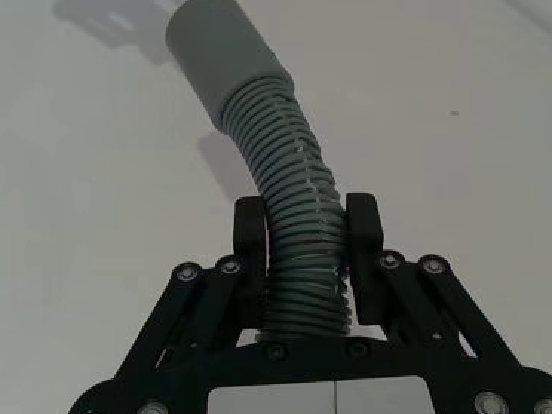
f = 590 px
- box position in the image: Box not visible.
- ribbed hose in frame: Yes.
